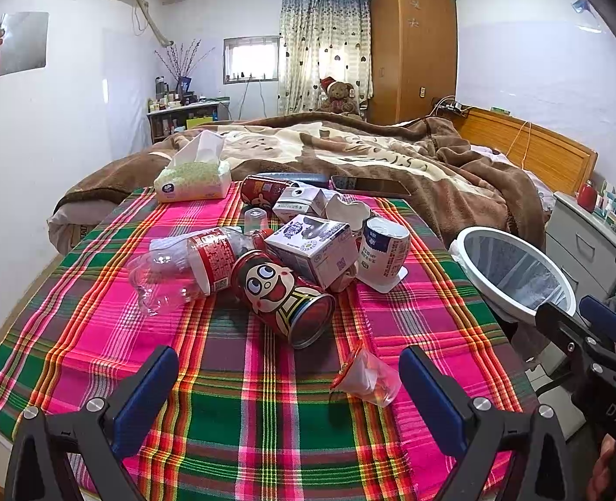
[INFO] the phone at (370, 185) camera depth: 20.3 inches
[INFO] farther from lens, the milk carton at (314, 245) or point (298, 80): Point (298, 80)
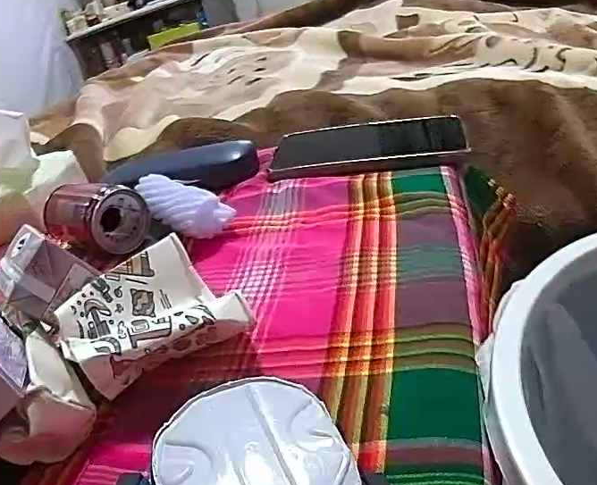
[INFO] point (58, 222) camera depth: 15.1 inches
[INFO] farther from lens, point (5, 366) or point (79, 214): Point (79, 214)
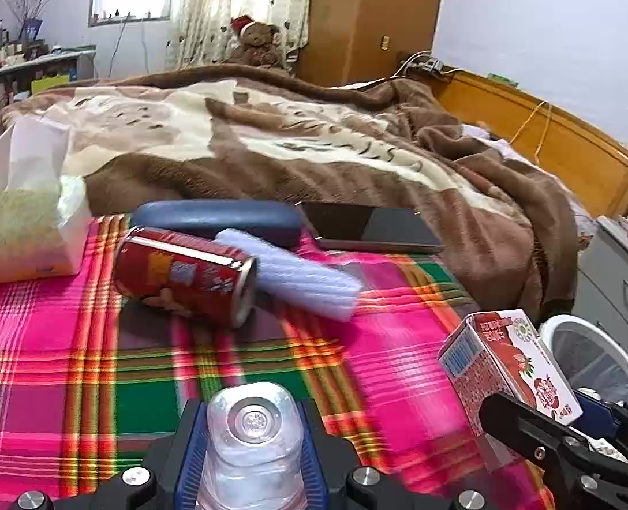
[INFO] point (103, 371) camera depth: 6.6 inches
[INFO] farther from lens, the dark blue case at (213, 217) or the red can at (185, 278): The dark blue case
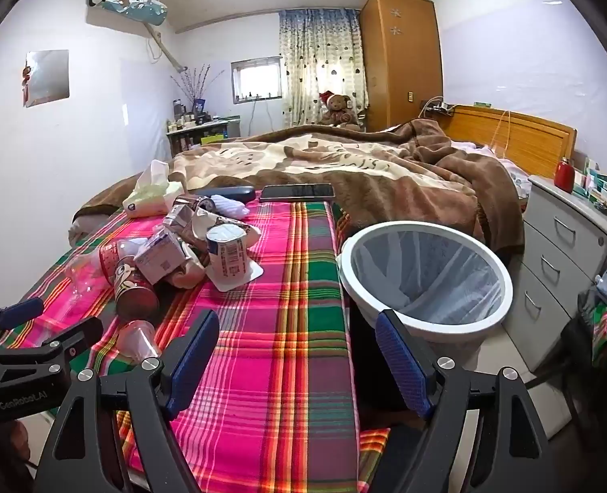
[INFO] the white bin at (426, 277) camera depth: 15.9 inches
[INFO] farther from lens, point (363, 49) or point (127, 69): Point (363, 49)
